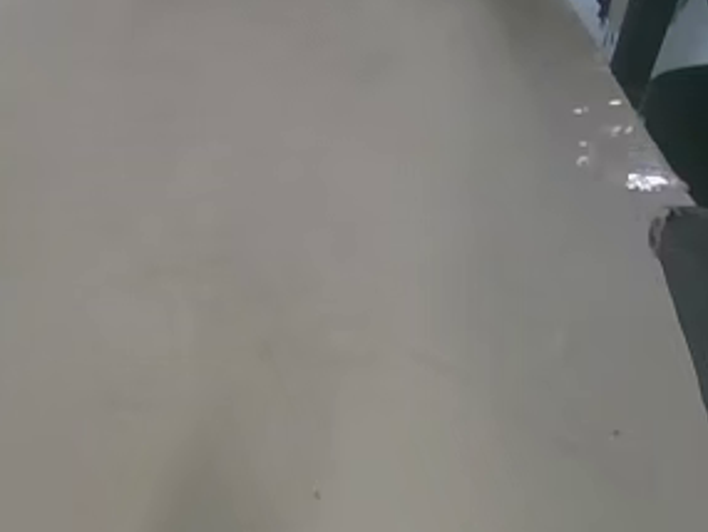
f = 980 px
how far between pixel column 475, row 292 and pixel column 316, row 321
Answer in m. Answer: about 0.038 m
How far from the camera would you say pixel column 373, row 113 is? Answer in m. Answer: about 0.285 m
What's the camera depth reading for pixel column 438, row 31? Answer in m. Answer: about 0.334 m
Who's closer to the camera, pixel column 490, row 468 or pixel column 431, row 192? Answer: pixel column 490, row 468
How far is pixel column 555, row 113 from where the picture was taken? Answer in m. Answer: about 0.293 m
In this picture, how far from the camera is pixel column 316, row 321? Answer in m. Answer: about 0.212 m
